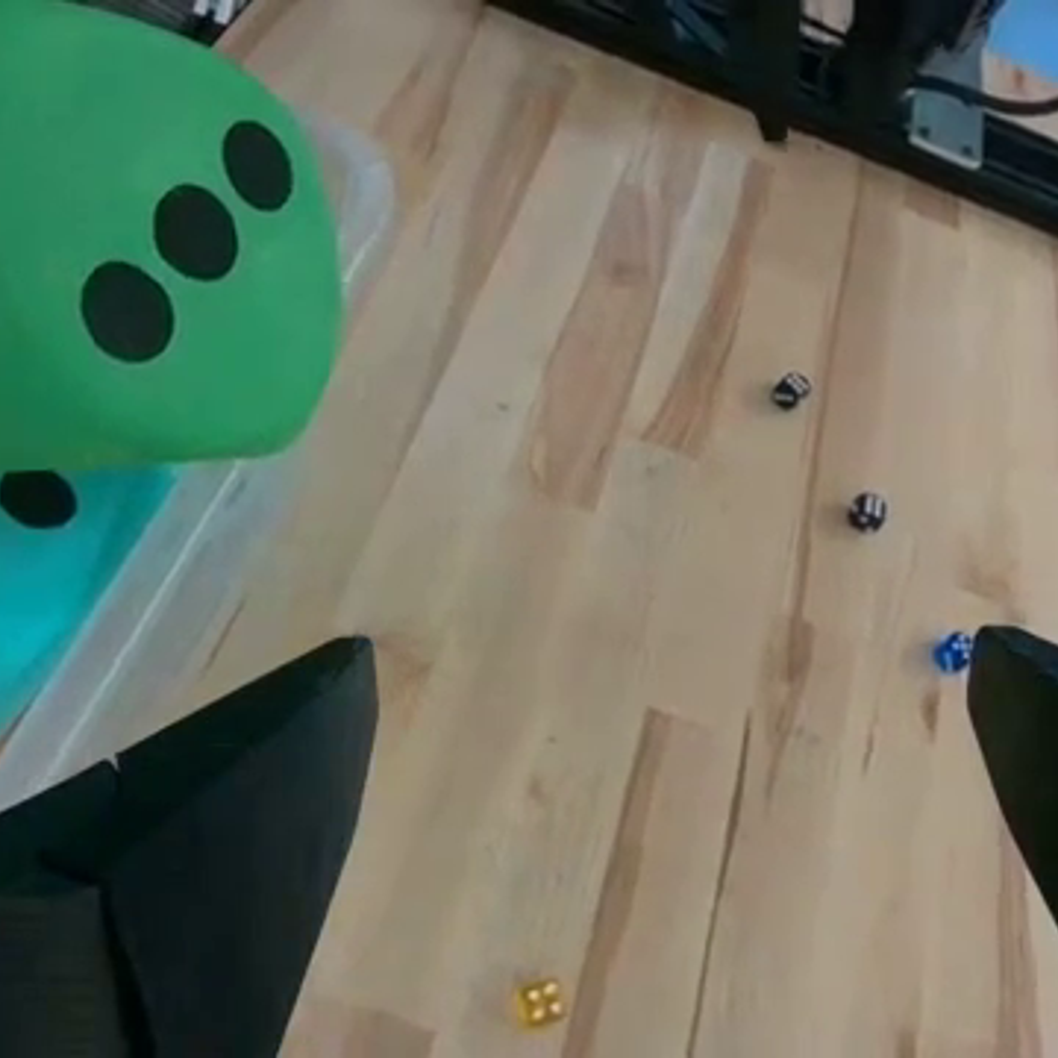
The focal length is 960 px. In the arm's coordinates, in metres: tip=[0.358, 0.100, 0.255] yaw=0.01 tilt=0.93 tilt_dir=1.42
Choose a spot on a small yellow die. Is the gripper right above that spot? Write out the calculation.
Small yellow die: at (542, 1009)
Spot straight below the gripper: (478, 975)
Gap right in the picture ≈ 0.023 m
Gap up in the picture ≈ -0.011 m
Picture right, in the arm's axes = (cos(yaw), sin(yaw)) = (cos(0.01), sin(0.01)) = (1.000, 0.010)
Picture up, in the arm's axes = (-sin(yaw), cos(yaw)) = (-0.010, 1.000)
Move = gap right · picture right + gap up · picture up = 0.023 · (1.000, 0.010) + (-0.011) · (-0.010, 1.000) = (0.023, -0.011) m
Target = tip + move = (0.358, 0.100) + (0.023, -0.011) = (0.381, 0.089) m
Length of the move = √(0.023² + (-0.011)²) = 0.025 m
Lined up (within 0.02 m)? 0.025 ≥ 0.02, so no
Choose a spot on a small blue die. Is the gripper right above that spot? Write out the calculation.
Small blue die: at (947, 656)
Spot straight below the gripper: (478, 975)
Gap right in the picture ≈ 0.207 m
Gap up in the picture ≈ 0.139 m
Picture right, in the arm's axes = (cos(yaw), sin(yaw)) = (cos(0.01), sin(0.01)) = (1.000, 0.010)
Picture up, in the arm's axes = (-sin(yaw), cos(yaw)) = (-0.010, 1.000)
Move = gap right · picture right + gap up · picture up = 0.207 · (1.000, 0.010) + 0.139 · (-0.010, 1.000) = (0.206, 0.141) m
Target = tip + move = (0.358, 0.100) + (0.206, 0.141) = (0.564, 0.241) m
Length of the move = √(0.206² + 0.141²) = 0.250 m
Lined up (within 0.02 m)? 0.250 ≥ 0.02, so no
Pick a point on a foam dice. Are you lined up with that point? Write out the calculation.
Foam dice: at (54, 280)
Spot straight below the gripper: (478, 975)
Gap right in the picture ≈ -0.093 m
Gap up in the picture ≈ 0.068 m
Picture right, in the arm's axes = (cos(yaw), sin(yaw)) = (cos(0.01), sin(0.01)) = (1.000, 0.010)
Picture up, in the arm's axes = (-sin(yaw), cos(yaw)) = (-0.010, 1.000)
Move = gap right · picture right + gap up · picture up = -0.093 · (1.000, 0.010) + 0.068 · (-0.010, 1.000) = (-0.094, 0.067) m
Target = tip + move = (0.358, 0.100) + (-0.094, 0.067) = (0.264, 0.167) m
Length of the move = √((-0.094)² + 0.067²) = 0.115 m
Lined up (within 0.02 m)? 0.115 ≥ 0.02, so no
